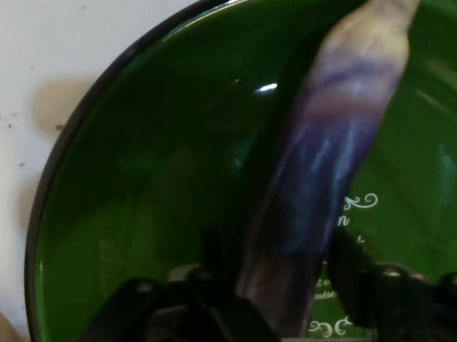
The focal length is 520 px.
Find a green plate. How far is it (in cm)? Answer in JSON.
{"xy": [159, 154], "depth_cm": 21.9}
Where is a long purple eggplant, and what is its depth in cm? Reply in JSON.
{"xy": [352, 80], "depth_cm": 17.7}
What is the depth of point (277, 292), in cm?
18.2
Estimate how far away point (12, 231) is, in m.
0.228
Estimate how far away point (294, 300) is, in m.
0.182
